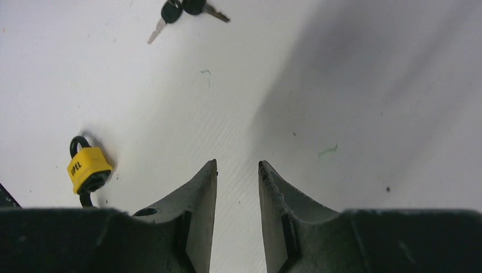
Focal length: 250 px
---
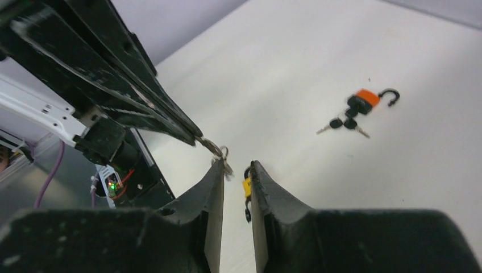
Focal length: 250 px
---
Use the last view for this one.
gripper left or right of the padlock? left
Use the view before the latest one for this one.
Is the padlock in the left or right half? left
